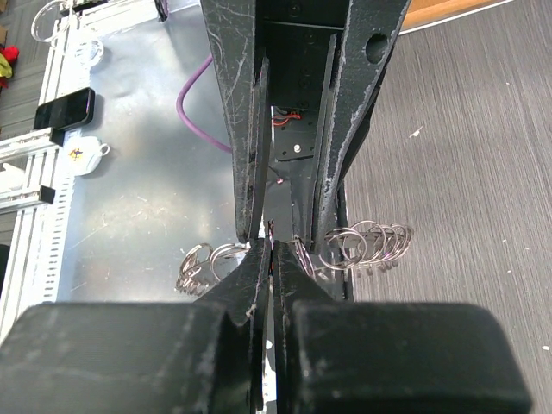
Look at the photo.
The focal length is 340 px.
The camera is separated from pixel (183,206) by 52 cm.
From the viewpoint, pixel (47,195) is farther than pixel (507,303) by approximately 23 cm.
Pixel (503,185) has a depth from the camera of 39 cm.
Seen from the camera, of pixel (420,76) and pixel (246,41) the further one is pixel (420,76).
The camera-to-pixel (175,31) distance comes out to 63 cm.
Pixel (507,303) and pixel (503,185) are 13 cm apart.
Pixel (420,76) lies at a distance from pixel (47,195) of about 64 cm.
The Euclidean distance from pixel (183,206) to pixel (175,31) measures 35 cm.
